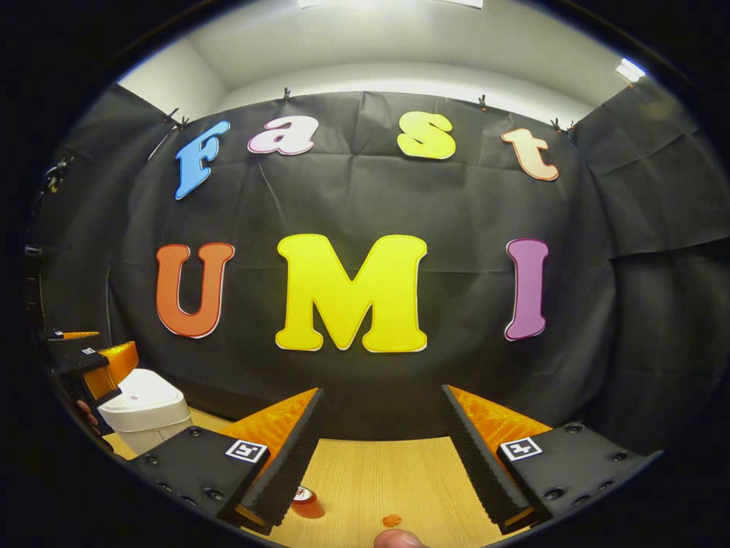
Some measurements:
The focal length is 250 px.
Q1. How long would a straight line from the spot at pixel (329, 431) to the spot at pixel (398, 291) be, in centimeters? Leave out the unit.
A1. 46.1

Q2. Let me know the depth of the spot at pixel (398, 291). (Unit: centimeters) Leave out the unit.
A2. 52.7

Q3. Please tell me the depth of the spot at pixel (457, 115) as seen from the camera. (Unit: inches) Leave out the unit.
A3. 26.1

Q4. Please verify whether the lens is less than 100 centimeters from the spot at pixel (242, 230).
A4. yes

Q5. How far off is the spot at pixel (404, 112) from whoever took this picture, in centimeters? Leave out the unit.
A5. 64.8

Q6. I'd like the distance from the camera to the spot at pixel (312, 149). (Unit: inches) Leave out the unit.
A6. 24.1

